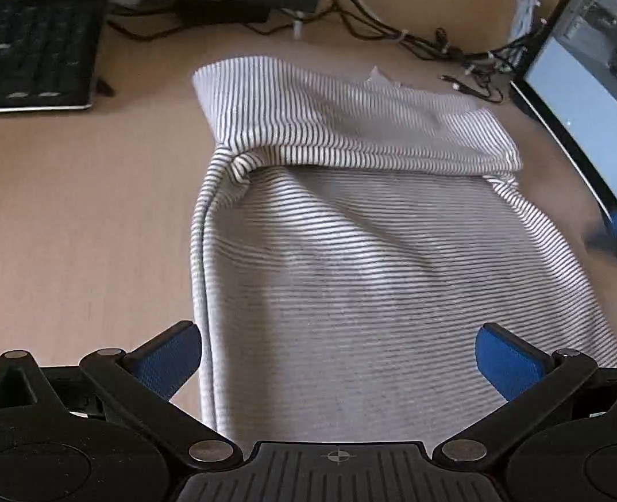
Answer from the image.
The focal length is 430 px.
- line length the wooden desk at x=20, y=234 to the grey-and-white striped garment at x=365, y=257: 0.233 meters
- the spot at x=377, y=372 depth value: 0.252 meters
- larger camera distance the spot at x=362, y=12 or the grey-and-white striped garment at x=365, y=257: the spot at x=362, y=12
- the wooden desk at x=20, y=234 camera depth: 0.237 meters
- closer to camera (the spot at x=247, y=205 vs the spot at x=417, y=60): the spot at x=247, y=205
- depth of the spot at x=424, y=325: 0.275 meters
